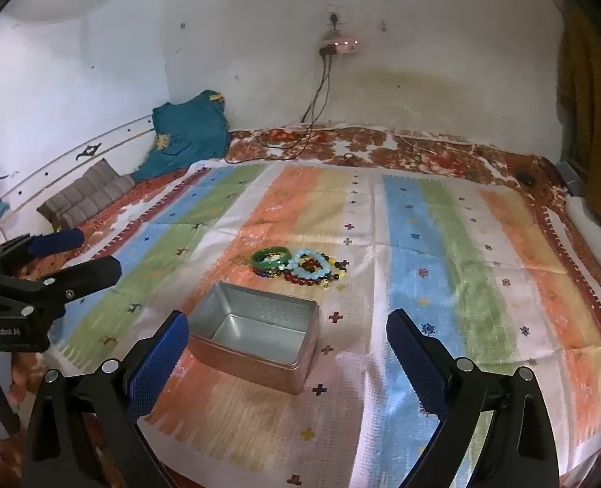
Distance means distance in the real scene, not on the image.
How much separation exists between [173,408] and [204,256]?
0.982ft

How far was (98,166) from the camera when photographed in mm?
751

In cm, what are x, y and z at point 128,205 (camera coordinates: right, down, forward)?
(-58.2, -13.3, 69.5)

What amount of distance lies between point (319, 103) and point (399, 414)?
1.13m

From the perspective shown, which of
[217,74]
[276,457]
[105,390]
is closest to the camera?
[105,390]

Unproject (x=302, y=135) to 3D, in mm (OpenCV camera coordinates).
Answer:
(12, -482, 1035)

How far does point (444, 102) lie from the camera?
0.80m

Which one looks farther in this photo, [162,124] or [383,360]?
[162,124]

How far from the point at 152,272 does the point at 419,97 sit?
1.12 meters

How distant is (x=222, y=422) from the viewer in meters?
0.21

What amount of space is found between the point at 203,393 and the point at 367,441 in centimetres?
19.2

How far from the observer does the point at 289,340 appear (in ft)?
1.01

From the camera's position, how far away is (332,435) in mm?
197

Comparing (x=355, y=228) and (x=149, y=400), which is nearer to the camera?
(x=149, y=400)

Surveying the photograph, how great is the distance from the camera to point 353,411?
21.8 centimetres

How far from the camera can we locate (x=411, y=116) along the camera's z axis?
89.8 cm

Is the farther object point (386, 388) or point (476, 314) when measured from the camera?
point (476, 314)

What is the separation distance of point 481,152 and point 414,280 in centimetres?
83.8

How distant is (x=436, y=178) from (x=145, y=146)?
4.300 feet

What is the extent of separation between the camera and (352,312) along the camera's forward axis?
0.34 m

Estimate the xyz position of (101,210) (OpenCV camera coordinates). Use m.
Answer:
(-0.696, -0.120, 0.667)

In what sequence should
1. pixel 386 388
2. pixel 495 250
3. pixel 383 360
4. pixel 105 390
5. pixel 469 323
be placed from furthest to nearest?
pixel 495 250 → pixel 469 323 → pixel 383 360 → pixel 386 388 → pixel 105 390

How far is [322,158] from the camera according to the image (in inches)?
34.15
